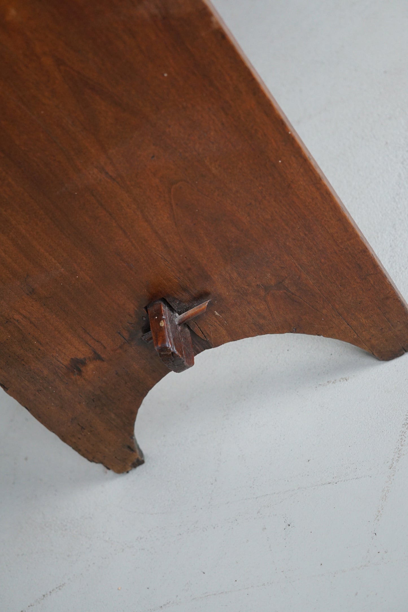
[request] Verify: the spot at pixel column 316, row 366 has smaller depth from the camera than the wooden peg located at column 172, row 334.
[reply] No
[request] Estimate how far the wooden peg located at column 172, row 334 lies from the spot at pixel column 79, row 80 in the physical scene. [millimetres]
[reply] 247
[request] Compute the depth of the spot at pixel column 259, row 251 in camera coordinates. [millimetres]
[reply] 693
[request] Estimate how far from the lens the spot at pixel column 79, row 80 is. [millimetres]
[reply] 594
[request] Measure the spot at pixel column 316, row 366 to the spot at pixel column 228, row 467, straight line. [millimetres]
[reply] 160
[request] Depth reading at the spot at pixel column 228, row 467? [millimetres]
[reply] 869
